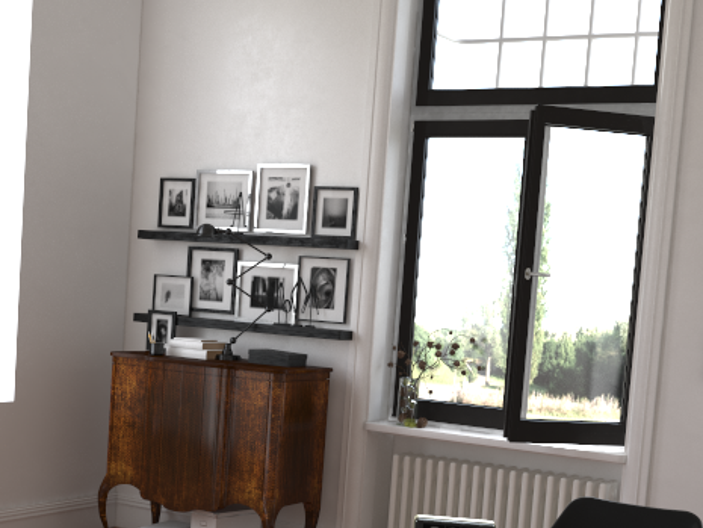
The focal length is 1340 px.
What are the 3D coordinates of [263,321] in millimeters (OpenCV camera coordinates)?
(-533, 349, 8147)

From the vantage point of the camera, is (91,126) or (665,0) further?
(91,126)

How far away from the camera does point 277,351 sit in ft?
25.6

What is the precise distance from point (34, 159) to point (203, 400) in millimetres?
1760

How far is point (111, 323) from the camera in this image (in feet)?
28.2

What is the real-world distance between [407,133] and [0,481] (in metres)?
3.16

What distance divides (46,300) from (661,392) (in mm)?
3623

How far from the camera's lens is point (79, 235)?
828 centimetres

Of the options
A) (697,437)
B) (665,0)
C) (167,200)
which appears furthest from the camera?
(167,200)

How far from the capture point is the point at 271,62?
8243 millimetres

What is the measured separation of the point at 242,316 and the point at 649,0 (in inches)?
115

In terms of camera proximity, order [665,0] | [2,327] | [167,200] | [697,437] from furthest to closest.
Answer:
[167,200], [2,327], [665,0], [697,437]

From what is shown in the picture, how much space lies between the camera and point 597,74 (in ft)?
24.8

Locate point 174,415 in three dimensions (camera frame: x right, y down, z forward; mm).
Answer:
(-1017, 866, 7630)

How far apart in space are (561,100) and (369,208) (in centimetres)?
121

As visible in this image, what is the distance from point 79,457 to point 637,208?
3721mm

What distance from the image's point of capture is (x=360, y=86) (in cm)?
794

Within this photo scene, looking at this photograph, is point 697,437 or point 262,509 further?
point 262,509

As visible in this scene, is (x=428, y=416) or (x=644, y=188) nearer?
(x=644, y=188)

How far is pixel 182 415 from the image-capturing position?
7.61 m

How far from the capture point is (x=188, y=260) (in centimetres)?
844

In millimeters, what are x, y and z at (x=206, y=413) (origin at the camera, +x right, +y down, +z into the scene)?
(-821, 844, 7521)

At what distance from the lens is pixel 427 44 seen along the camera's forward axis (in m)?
8.04
